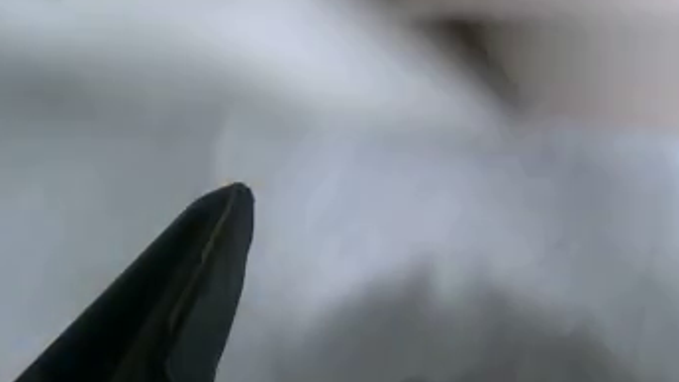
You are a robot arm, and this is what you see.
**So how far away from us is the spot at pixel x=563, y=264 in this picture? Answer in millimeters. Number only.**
671

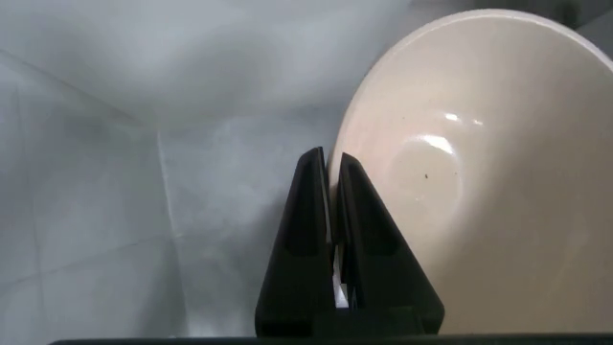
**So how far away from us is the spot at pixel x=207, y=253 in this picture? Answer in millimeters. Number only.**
701

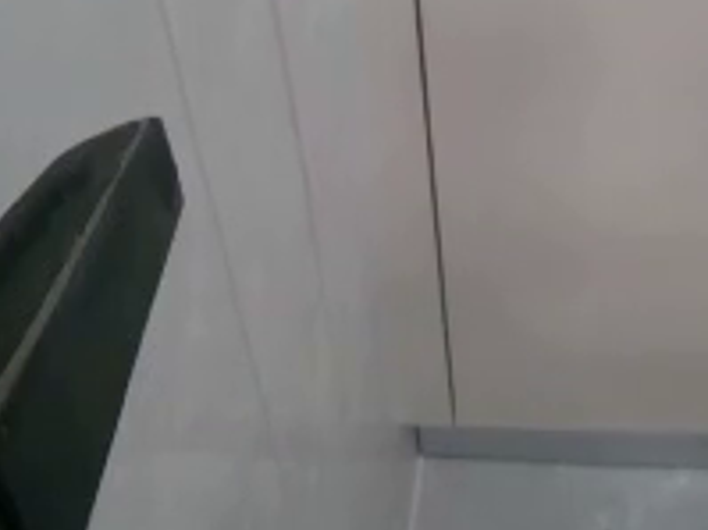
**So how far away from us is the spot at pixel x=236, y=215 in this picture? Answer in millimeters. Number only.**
386

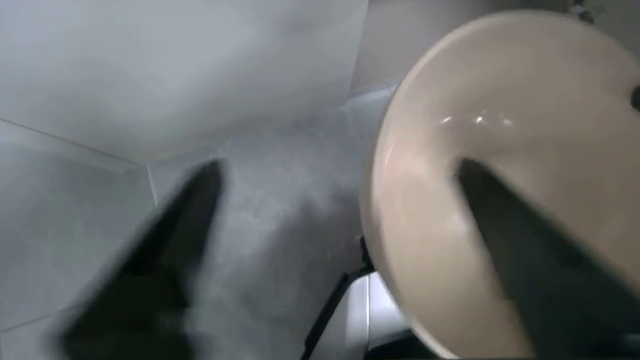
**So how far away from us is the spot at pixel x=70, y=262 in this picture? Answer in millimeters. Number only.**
433

